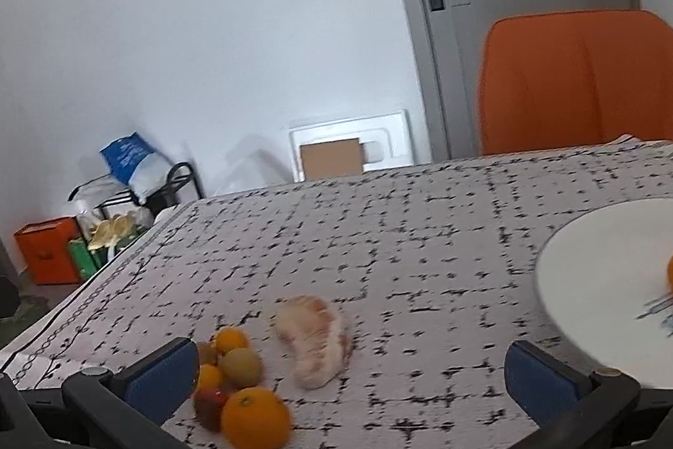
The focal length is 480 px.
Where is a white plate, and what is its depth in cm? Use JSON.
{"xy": [606, 247], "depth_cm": 30.7}
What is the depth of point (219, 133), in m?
1.959
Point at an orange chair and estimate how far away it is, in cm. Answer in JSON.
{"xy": [599, 84], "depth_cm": 75.6}
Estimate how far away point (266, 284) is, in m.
0.401
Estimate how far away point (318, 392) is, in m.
0.281
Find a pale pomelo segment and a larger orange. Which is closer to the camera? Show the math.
Pale pomelo segment: pixel (314, 340), depth ≈ 30.6 cm
Larger orange: pixel (256, 422), depth ≈ 23.4 cm
Compare the depths: 23.4 < 30.6
Closer: larger orange
